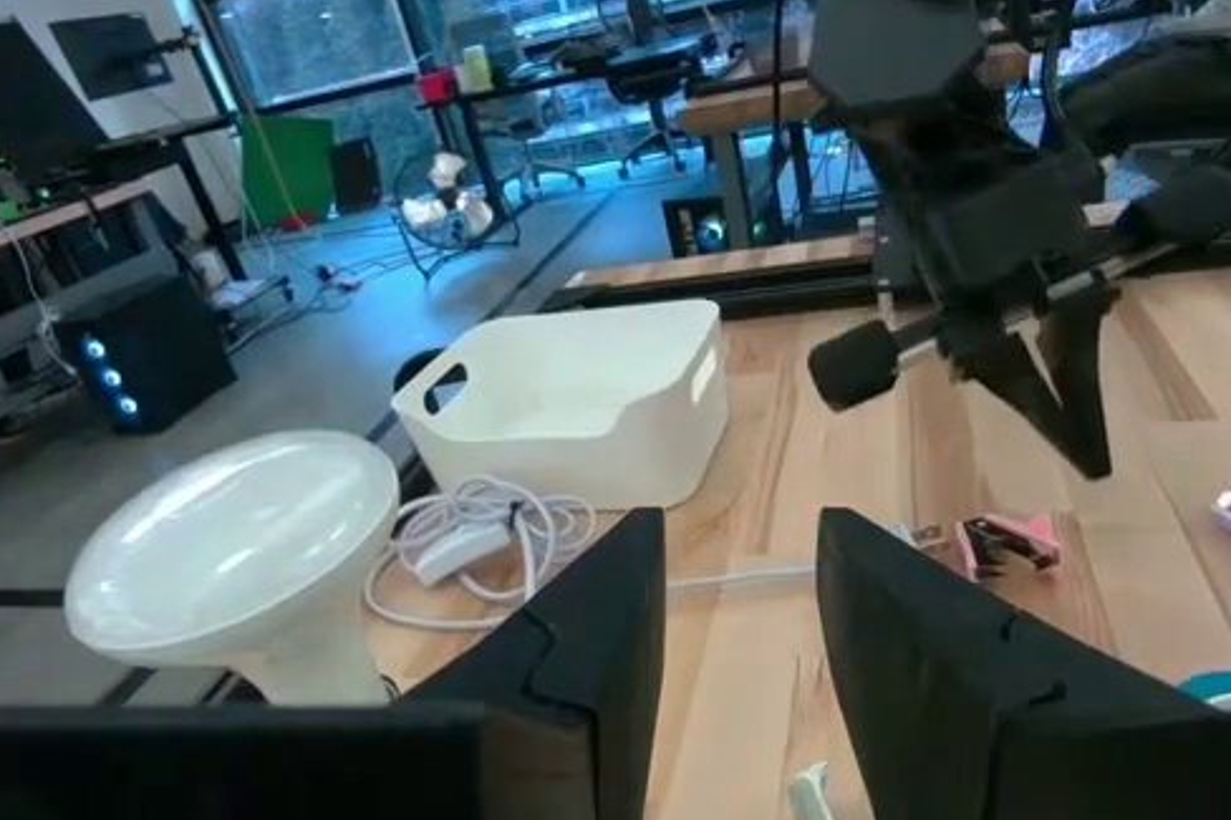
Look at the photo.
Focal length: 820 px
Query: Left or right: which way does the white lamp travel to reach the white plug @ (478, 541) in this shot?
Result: right
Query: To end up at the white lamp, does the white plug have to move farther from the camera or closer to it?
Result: closer
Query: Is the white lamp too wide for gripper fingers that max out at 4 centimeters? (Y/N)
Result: Y
